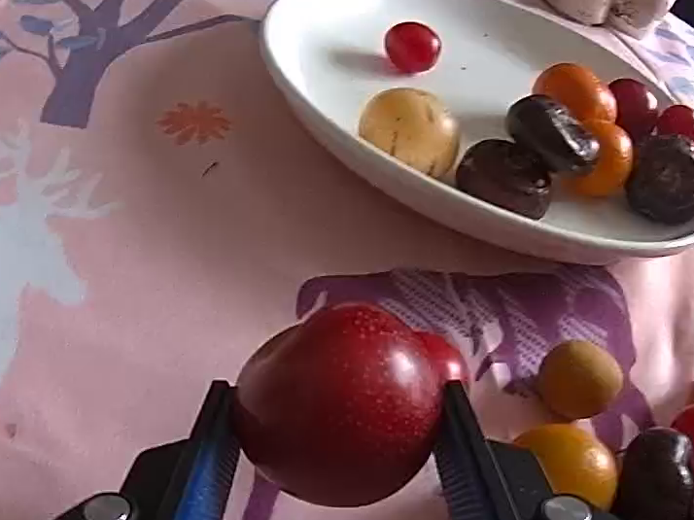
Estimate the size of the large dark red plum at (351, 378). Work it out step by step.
True size ≈ 3.8 cm
Opposite edges: (295, 499), (384, 310)
Size in the image = sqrt((384 - 295)^2 + (499 - 310)^2) = 209 px
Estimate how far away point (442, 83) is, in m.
0.322
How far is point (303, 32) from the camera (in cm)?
29.9
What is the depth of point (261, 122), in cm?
26.6
